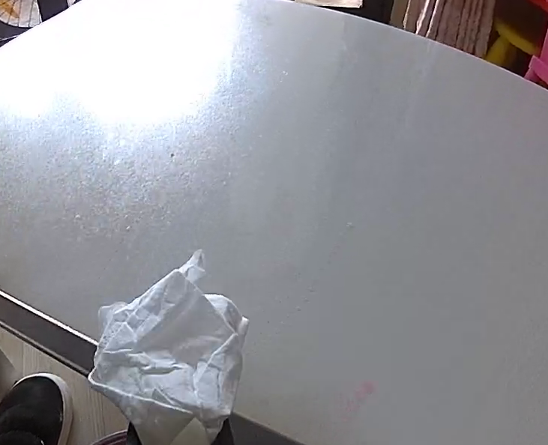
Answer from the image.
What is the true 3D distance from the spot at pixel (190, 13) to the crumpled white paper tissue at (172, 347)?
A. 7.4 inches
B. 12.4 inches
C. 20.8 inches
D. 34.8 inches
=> C. 20.8 inches
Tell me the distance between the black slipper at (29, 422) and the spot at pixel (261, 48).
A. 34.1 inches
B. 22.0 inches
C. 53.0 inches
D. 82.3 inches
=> B. 22.0 inches
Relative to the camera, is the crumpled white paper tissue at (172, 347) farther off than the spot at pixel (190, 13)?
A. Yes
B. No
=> B. No
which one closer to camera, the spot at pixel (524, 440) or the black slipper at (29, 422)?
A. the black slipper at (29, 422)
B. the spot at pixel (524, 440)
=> B. the spot at pixel (524, 440)
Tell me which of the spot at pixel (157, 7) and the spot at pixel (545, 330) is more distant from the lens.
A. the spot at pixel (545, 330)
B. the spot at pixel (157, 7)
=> B. the spot at pixel (157, 7)
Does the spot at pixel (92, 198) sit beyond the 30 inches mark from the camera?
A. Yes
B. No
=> B. No
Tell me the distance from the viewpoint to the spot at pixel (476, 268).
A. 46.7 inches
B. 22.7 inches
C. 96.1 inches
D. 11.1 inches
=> D. 11.1 inches
